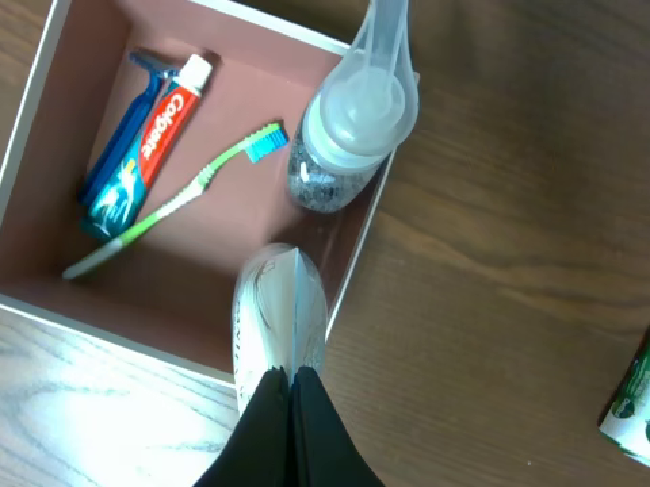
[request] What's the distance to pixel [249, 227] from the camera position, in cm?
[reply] 31.7 centimeters
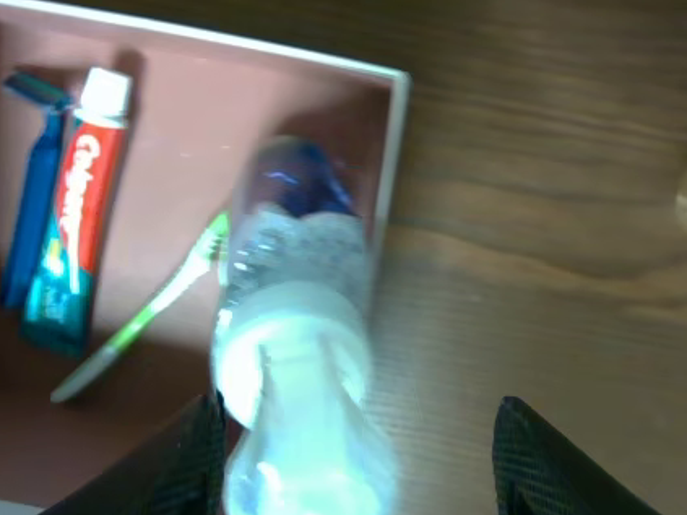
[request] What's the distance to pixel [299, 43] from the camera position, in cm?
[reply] 24.1 centimeters
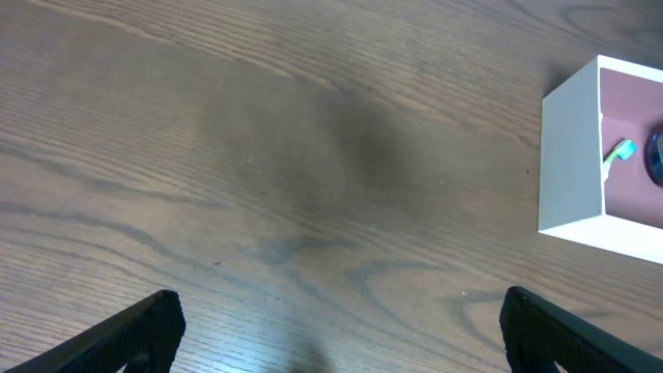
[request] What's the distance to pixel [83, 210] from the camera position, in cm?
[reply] 34.7 centimeters
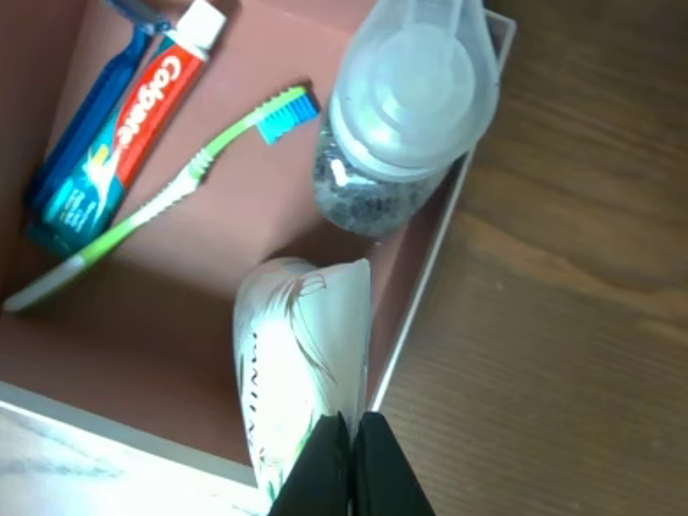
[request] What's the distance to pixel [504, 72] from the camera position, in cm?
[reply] 28.1 centimeters
